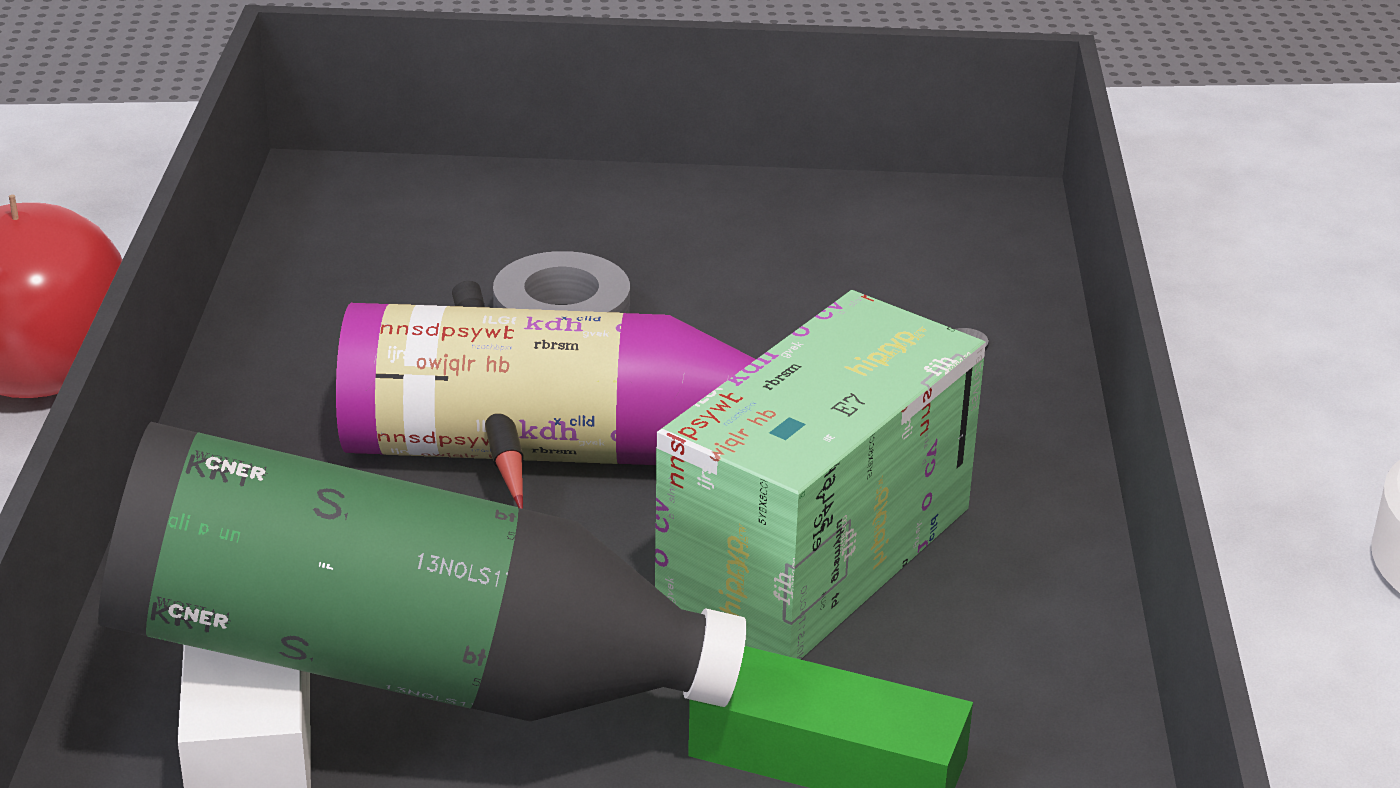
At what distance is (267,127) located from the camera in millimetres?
1139

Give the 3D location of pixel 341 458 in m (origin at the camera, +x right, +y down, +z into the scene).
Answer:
(-0.142, 0.025, 0.933)

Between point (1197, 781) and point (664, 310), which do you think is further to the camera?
point (664, 310)

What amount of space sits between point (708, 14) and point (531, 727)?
2253 millimetres

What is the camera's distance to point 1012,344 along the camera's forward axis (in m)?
1.013

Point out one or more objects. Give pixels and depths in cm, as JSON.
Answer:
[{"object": "bottle", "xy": [521, 376], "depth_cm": 89.6}]

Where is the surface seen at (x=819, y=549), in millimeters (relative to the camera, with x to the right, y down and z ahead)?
(41, 54, 816)

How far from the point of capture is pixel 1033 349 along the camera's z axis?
1010 millimetres

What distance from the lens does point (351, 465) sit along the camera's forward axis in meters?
0.929

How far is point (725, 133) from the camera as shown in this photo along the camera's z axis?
1134 mm

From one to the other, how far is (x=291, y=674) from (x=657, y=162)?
1.479ft

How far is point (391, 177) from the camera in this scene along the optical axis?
1.127m

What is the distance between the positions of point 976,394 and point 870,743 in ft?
0.556

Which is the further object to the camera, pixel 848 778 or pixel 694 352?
pixel 694 352

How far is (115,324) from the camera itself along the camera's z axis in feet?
2.891

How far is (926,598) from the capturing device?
866mm

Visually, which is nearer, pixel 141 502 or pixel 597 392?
pixel 141 502

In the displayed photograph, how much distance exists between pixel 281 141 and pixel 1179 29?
6.627 ft
